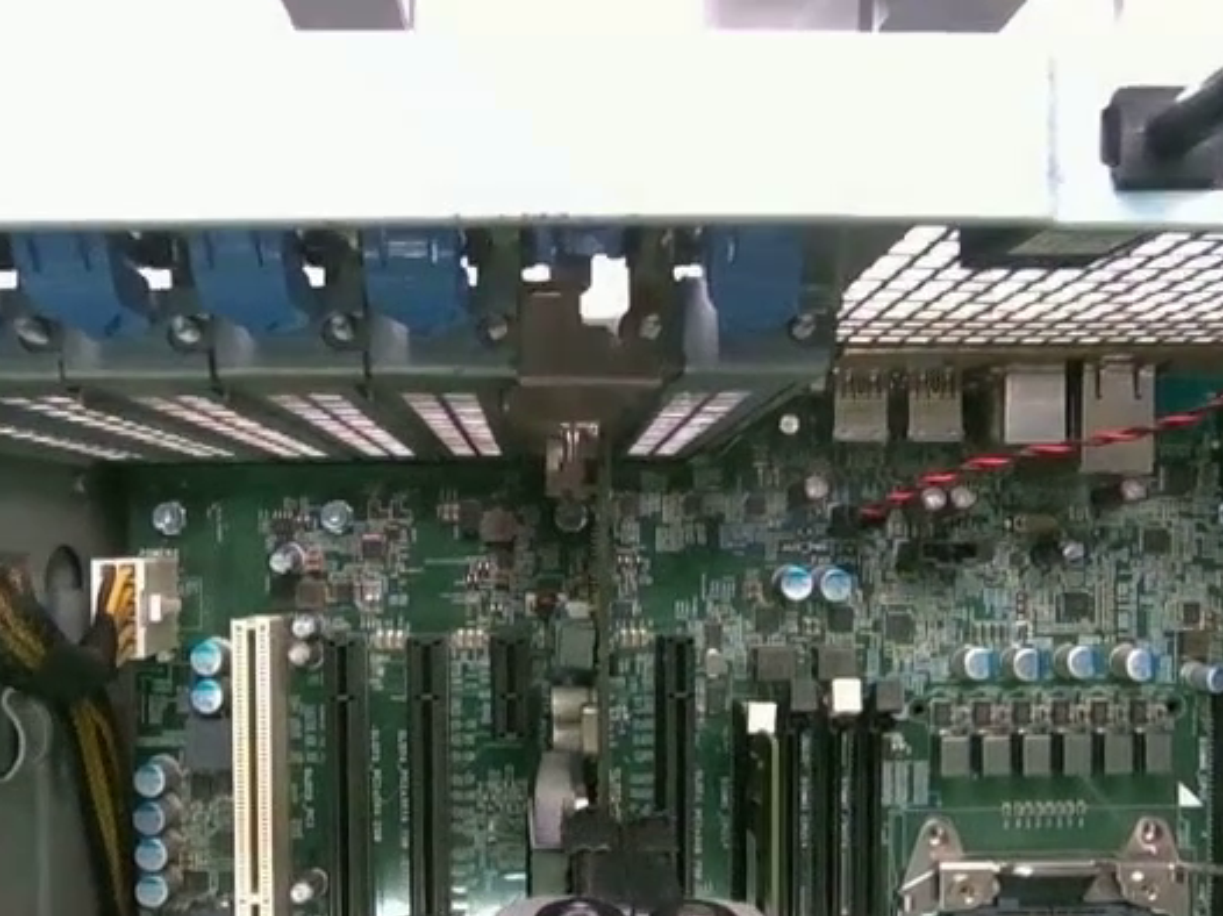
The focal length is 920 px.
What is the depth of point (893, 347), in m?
0.195
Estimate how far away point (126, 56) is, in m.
0.078
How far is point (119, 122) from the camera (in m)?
0.079
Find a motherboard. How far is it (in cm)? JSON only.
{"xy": [928, 717], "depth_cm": 23.2}
